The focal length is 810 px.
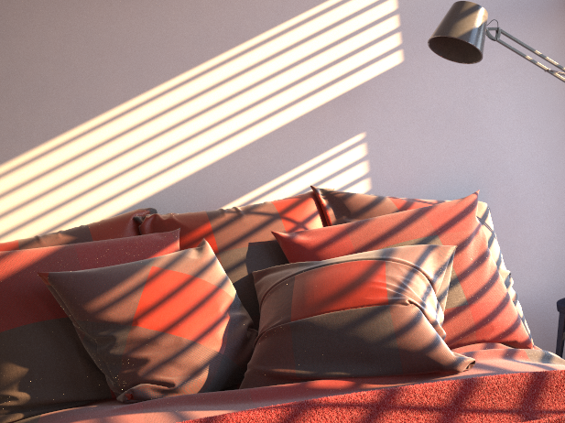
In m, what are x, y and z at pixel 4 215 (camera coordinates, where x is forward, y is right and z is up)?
(3.01, -1.04, -0.02)

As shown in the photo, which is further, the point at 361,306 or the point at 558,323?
the point at 558,323

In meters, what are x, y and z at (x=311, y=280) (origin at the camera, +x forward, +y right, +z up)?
(2.38, 0.09, -0.20)

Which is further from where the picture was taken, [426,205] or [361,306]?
[426,205]

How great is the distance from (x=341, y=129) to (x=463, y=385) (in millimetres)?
1773

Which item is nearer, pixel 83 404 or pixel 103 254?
pixel 83 404

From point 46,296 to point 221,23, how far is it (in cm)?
132

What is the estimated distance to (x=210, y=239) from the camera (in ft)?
9.24

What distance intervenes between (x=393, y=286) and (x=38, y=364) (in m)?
1.04

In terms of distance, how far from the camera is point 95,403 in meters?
2.33

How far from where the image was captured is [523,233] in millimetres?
3442

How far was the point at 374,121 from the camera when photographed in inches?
130

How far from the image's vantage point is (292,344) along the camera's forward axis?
221cm

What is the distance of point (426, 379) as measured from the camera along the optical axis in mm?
2141

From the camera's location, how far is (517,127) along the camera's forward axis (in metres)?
3.43

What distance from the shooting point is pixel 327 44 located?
3252mm

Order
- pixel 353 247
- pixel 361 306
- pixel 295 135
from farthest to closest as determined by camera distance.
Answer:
pixel 295 135 → pixel 353 247 → pixel 361 306

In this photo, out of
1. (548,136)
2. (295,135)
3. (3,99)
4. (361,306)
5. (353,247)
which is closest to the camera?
(361,306)

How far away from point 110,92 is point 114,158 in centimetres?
25

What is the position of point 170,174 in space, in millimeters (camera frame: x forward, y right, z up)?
(3135, -433, 143)

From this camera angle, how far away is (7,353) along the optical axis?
2.32 m

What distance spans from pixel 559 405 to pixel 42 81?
2.21 meters

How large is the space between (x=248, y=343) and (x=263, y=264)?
0.42 m
